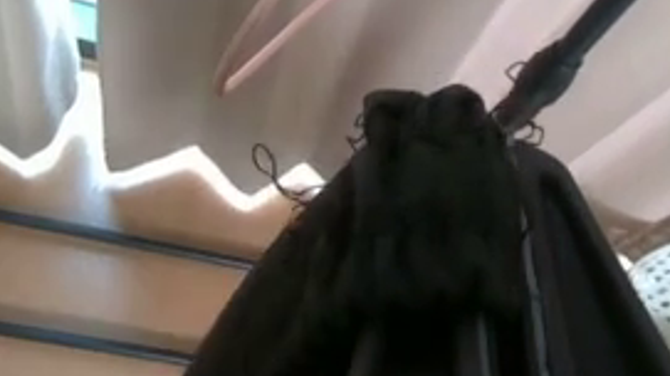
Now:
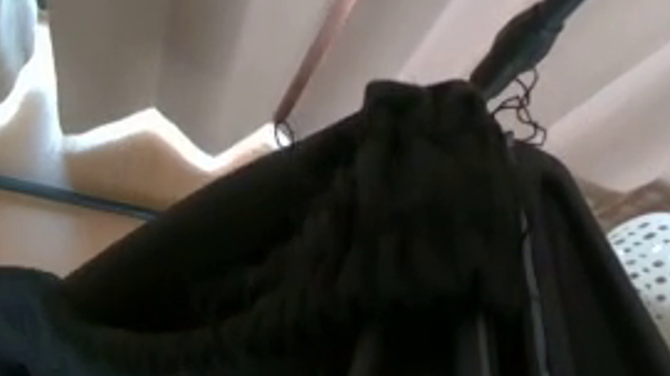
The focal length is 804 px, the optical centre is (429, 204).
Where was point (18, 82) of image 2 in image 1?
[61, 128]
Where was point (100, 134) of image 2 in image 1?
[143, 172]
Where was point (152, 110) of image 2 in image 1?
[193, 148]
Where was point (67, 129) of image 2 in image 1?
[113, 168]
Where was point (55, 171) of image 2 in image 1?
[100, 212]
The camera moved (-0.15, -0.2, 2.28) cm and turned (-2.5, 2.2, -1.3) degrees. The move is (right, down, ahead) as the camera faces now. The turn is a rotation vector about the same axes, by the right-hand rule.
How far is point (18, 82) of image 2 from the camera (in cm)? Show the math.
Same point in image 1: (61, 128)
Lens distortion: small
Corrected for the turn = (61, 128) rotated by (2.5, -2.2, 1.3) degrees = (23, 82)
Shift in x = 23 - 18 = 5 px, too small to triangulate
Depth ≈ 118.0 cm
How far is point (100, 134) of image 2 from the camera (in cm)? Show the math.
Same point in image 1: (143, 172)
Lens distortion: small
Corrected for the turn = (143, 172) rotated by (2.5, -2.2, 1.3) degrees = (108, 129)
Shift in x = 108 - 100 = 8 px, too small to triangulate
Depth ≈ 123.9 cm
